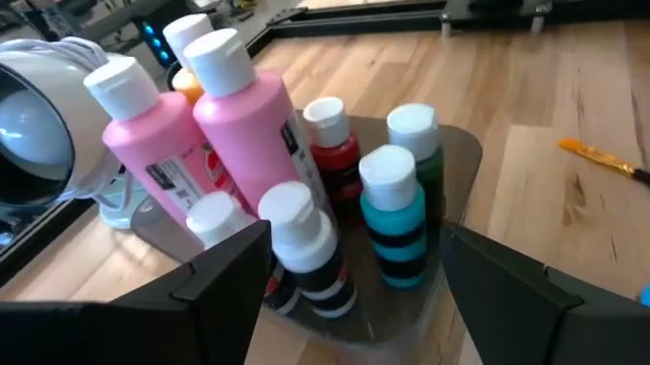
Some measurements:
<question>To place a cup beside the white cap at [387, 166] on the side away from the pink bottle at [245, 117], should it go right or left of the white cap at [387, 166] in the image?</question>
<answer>Right.</answer>
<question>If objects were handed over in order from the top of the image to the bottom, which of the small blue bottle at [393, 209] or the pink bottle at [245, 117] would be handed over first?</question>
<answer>The pink bottle.</answer>
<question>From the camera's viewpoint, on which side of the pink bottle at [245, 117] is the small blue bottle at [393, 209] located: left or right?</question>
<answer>Right.</answer>
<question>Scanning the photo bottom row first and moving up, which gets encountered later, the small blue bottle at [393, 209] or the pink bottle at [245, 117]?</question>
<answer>The pink bottle.</answer>
